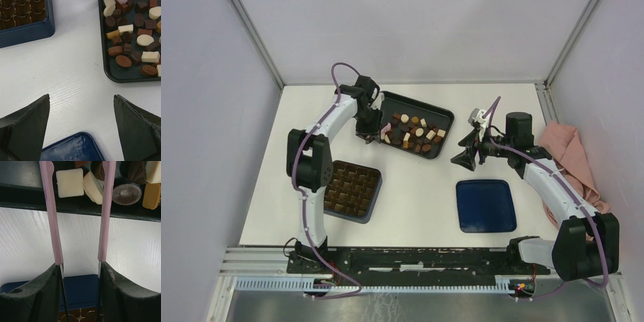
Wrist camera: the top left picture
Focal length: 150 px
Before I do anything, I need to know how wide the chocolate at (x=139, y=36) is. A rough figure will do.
4 cm.

